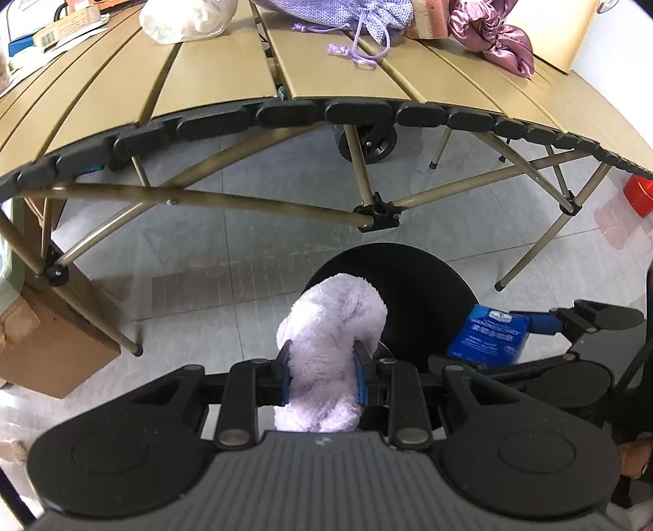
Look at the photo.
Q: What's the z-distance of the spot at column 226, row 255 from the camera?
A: Approximately 0.649 m.
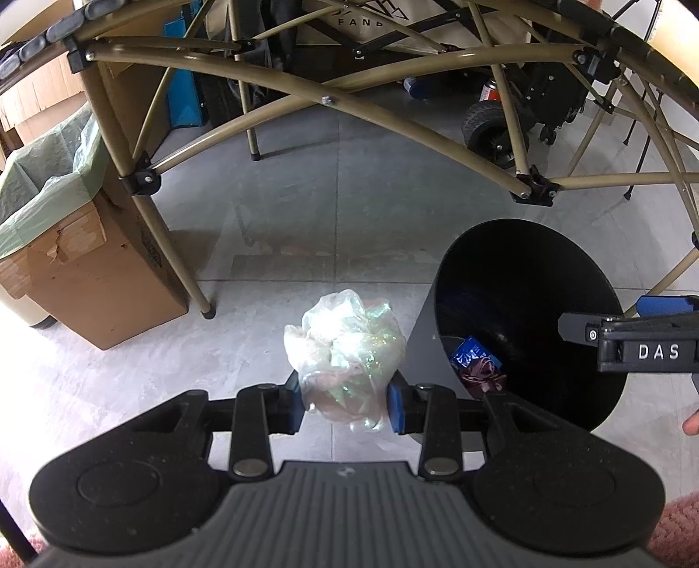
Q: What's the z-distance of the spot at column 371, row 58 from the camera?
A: Approximately 1.022 m.
